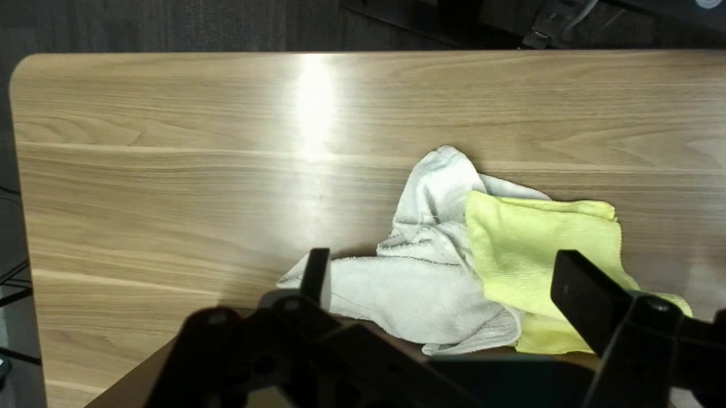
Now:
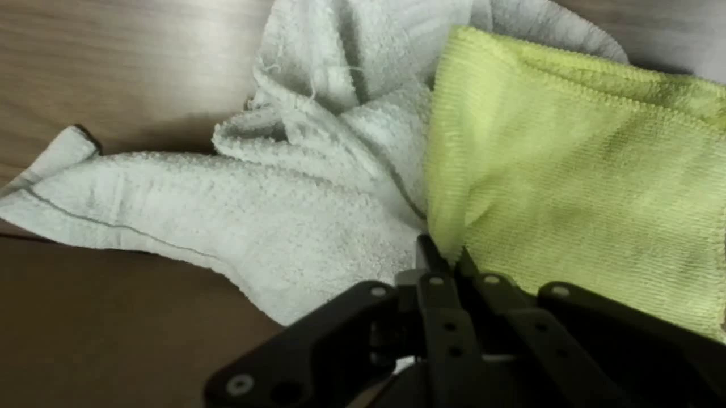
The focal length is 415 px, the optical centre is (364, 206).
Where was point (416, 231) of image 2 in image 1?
[472, 280]
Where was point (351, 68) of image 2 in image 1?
[434, 216]
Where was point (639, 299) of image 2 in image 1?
hidden
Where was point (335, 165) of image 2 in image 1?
[430, 253]
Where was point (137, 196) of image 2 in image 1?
[342, 277]
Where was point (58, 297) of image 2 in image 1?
hidden
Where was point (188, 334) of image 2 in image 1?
hidden
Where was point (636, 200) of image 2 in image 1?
hidden
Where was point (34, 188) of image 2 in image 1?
[299, 276]
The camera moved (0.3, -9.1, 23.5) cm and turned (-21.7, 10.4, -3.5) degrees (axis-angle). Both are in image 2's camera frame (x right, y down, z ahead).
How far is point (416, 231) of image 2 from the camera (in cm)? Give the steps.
In image 1: (472, 280)
Lens distortion: small
Without the rotation = (472, 280) rotated by (21.7, -10.4, 3.5) degrees = (394, 125)
Shift in y = 125 - 231 = -106 px
Pixels from centre = 125 - 206 = -81 px
Depth = (focal length * move down - pixels from centre * move ahead) / shift = (415 * (-9.1) - (-81) * 23.5) / (-106) = (-3776.5 - (-1903.5)) / (-106) = -1873 / (-106) = 17.7 cm
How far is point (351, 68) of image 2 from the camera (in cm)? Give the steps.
In image 1: (434, 216)
Lens distortion: small
Without the rotation = (434, 216) rotated by (21.7, -10.4, 3.5) degrees = (363, 55)
Shift in y = 55 - 68 = -13 px
Pixels from centre = 55 - 206 = -151 px
Depth = (focal length * move down - pixels from centre * move ahead) / shift = (415 * (-9.1) - (-151) * 23.5) / (-13) = (-3776.5 - (-3548.5)) / (-13) = -228 / (-13) = 17.5 cm
